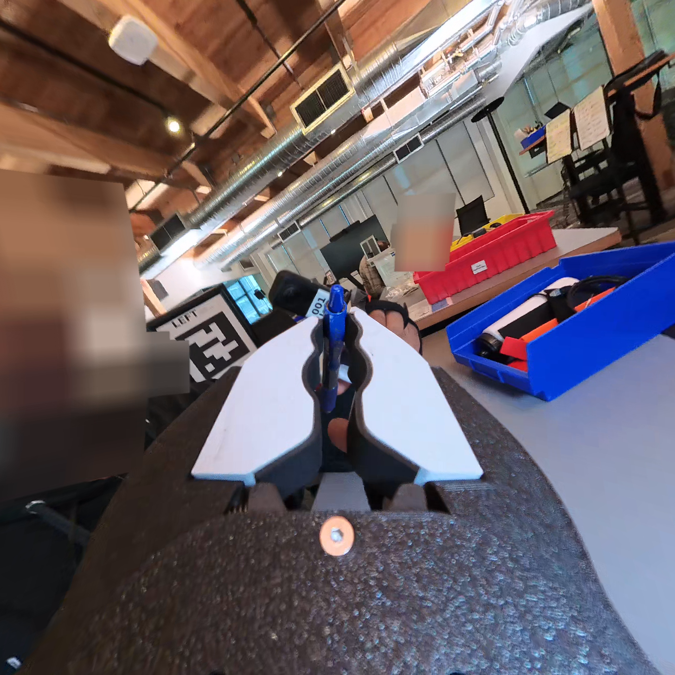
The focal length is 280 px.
### From where this photo was taken, how far away is the spot at (187, 220)?
Its depth is about 4.0 m.

### From where this photo was taken, how far away is the spot at (261, 175)?
Its depth is about 3.7 m.

### From where this photo was taken, how far away is the spot at (545, 75)?
Its depth is about 4.7 m.

### From where this photo was taken, how far away is the spot at (526, 340)?
Its depth is about 0.5 m.

### From where this photo was taken, how far away is the spot at (188, 320)?
Its depth is about 0.8 m.

### From where this photo was taken, how far away is the spot at (26, 160)?
Its depth is about 2.7 m.

### Give an estimate of the distance between the spot at (188, 320) and the spot at (187, 220).
It's about 4.0 m.

